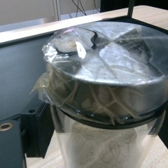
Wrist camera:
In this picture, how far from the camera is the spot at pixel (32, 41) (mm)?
317

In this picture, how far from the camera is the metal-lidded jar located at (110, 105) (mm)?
47

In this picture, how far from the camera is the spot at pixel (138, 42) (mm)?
63

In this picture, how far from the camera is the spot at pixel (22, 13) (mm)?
1538

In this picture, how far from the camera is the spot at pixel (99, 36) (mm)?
67

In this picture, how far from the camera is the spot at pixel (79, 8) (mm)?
1674

